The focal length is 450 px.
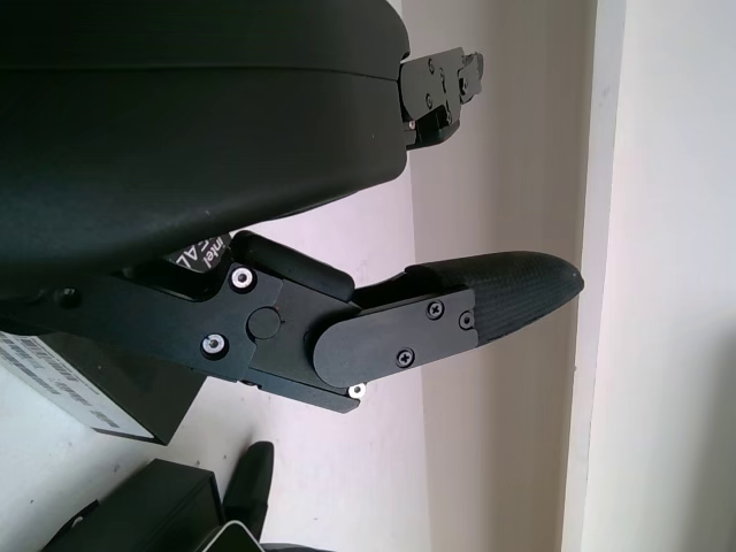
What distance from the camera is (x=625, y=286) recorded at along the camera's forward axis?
21.08 inches

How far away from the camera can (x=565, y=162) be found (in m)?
0.477

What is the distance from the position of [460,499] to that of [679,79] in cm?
61.9

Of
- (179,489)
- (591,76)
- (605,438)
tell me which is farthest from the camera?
(605,438)

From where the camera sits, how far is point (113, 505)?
0.185 m

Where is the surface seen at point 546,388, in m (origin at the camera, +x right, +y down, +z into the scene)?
(0.228, 0.148, 0.570)

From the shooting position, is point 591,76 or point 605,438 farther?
point 605,438

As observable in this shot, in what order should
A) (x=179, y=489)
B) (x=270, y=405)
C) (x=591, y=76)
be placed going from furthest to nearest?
(x=591, y=76), (x=270, y=405), (x=179, y=489)

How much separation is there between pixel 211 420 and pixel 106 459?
70 millimetres

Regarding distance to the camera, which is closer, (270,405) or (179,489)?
(179,489)

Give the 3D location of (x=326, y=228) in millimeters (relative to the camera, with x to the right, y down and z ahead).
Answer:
(-33, -35, 367)

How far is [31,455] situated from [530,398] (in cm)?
54.8

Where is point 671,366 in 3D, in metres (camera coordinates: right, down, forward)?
(0.375, 0.116, 0.551)

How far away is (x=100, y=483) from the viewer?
189 mm

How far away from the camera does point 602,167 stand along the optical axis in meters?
0.460

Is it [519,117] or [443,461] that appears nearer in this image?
[519,117]

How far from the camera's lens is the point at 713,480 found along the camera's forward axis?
586 millimetres

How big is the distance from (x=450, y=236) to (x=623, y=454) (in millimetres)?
392

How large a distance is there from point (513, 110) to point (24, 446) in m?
0.482

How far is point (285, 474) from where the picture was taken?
0.338 m

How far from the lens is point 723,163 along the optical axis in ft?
1.517

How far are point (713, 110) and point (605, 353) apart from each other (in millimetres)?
296

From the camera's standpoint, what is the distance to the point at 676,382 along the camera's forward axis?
556mm
